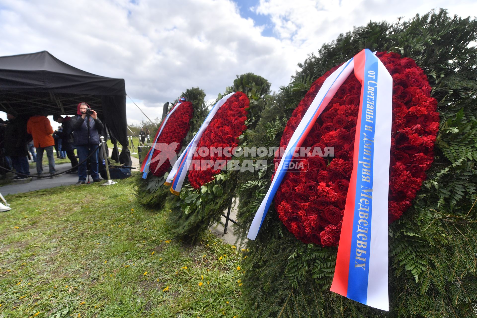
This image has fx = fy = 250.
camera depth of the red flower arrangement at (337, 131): 4 feet.
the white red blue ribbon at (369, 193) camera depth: 4 feet.
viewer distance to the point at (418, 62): 4 feet.
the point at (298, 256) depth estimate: 4 feet.
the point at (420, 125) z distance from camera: 4 feet.
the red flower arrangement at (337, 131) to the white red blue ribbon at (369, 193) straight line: 1 foot.
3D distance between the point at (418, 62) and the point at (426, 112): 1 foot.
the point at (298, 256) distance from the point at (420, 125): 3 feet.
